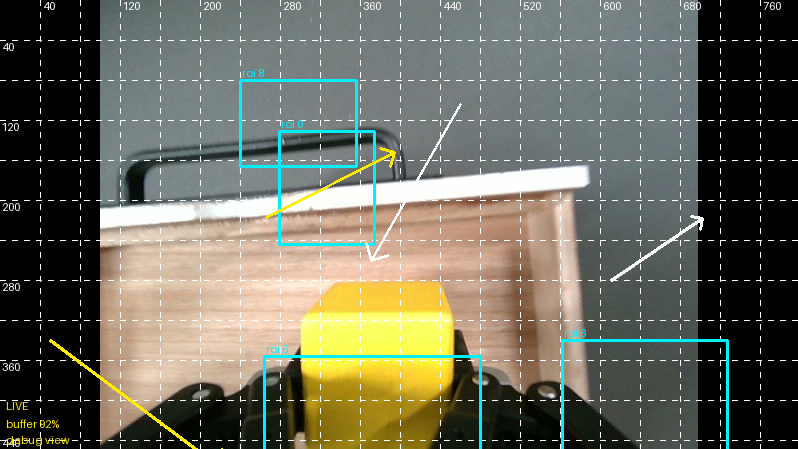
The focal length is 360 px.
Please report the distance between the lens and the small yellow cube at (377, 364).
11.2 centimetres
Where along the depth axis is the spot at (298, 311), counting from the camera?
23.7 centimetres
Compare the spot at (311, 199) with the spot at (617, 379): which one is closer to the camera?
The spot at (311, 199)
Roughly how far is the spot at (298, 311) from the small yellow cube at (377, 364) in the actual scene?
14.0 centimetres
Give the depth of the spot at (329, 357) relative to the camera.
11.2 centimetres
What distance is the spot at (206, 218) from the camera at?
17.6 centimetres
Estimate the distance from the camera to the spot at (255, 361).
23.9 centimetres
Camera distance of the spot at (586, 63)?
32.8 centimetres
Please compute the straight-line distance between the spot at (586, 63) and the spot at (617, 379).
29.9 centimetres
